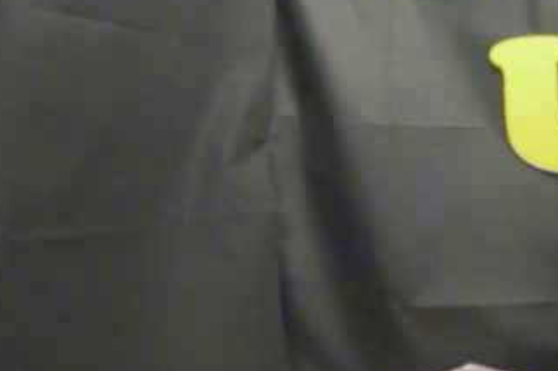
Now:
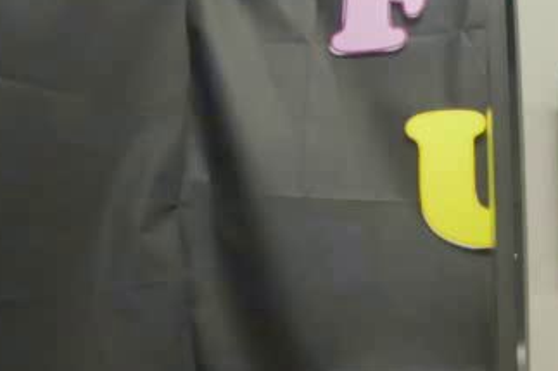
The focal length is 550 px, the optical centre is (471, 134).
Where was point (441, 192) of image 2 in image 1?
[527, 117]
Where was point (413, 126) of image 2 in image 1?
[497, 53]
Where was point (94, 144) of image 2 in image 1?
[181, 81]
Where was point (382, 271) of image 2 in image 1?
[471, 198]
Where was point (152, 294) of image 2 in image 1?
[240, 227]
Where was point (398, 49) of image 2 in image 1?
out of view
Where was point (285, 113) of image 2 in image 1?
[371, 47]
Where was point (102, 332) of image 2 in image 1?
[188, 264]
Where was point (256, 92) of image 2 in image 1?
[341, 28]
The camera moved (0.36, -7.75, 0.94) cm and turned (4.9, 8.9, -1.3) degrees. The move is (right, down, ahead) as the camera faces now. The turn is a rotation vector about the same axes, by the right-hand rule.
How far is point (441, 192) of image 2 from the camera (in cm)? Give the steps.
Match in image 1: (527, 117)
Lens distortion: too large to triangulate
Depth by eye ≈ 114.8 cm
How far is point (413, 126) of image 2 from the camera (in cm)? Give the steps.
Match in image 1: (497, 53)
Lens distortion: too large to triangulate
Depth by eye ≈ 119.9 cm
